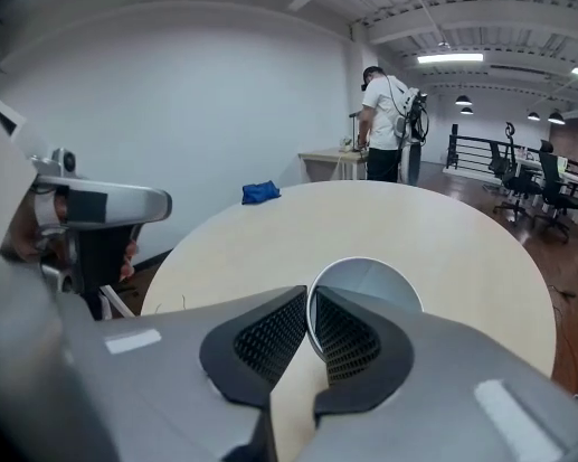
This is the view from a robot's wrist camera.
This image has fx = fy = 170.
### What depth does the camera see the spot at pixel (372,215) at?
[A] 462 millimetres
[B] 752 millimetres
[A] 462 millimetres

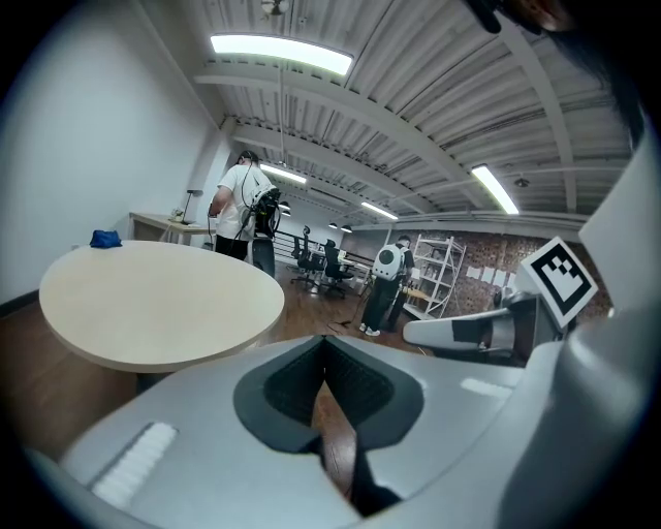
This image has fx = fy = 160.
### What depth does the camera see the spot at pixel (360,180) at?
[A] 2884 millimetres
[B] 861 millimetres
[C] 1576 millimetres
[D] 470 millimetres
[A] 2884 millimetres

